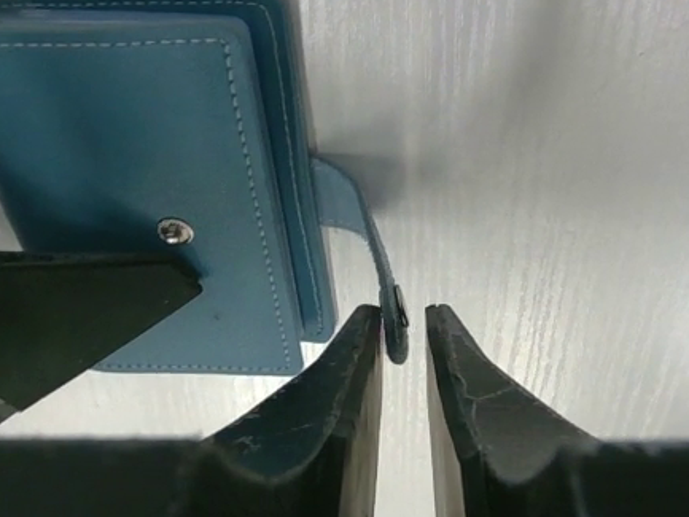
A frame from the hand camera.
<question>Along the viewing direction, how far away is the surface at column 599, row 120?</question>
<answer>Roughly 15.1 cm</answer>
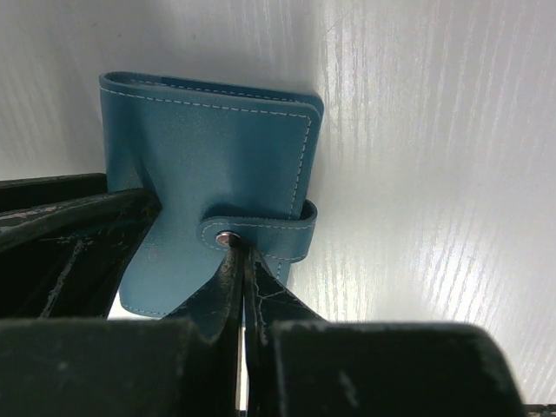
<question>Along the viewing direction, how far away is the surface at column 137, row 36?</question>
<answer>Roughly 12.2 cm</answer>
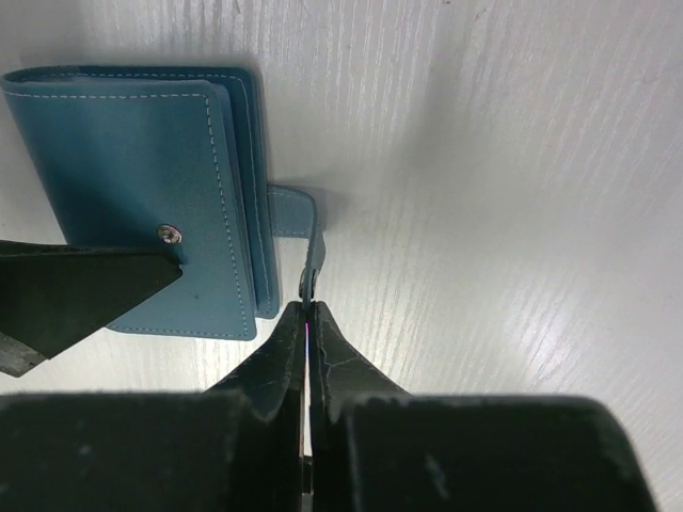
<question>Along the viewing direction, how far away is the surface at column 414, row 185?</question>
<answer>Roughly 15.7 cm</answer>
